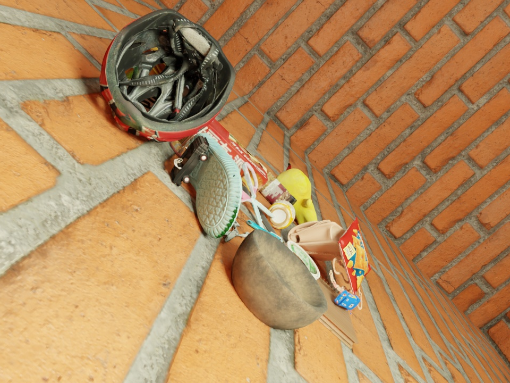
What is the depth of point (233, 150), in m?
1.16
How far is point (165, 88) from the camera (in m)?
1.00
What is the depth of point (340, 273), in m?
1.04
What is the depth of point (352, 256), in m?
1.03
